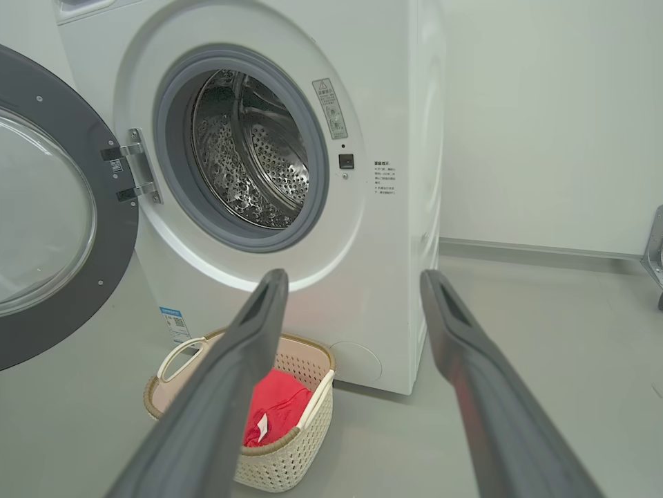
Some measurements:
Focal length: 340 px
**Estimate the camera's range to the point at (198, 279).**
About 0.695 metres.

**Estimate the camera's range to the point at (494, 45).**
About 0.875 metres.

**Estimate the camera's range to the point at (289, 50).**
About 0.471 metres.

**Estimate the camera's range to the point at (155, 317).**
About 1.025 metres.

